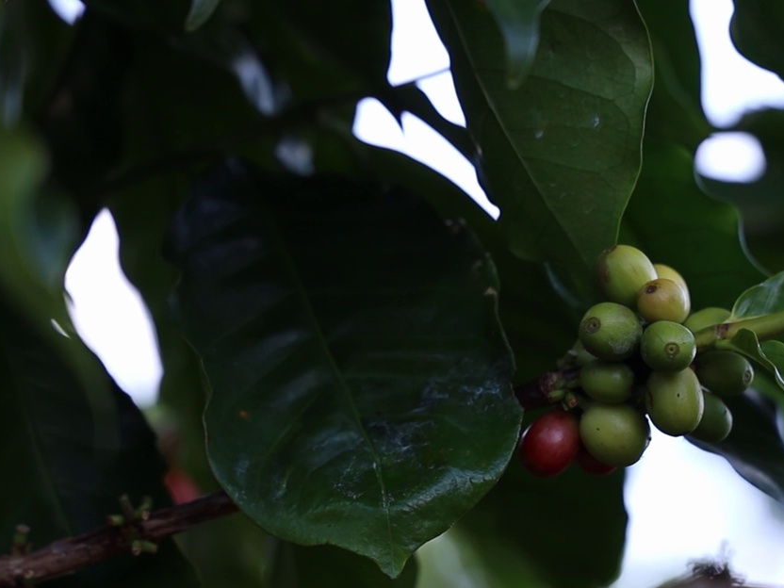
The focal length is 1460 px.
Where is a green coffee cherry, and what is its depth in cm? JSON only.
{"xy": [613, 433], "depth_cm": 29.8}
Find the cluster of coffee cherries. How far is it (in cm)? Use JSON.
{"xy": [634, 373], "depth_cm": 30.8}
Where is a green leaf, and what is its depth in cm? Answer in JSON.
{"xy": [344, 359], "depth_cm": 33.6}
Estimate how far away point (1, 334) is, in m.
0.379
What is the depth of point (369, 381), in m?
0.329
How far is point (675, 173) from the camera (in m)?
0.373
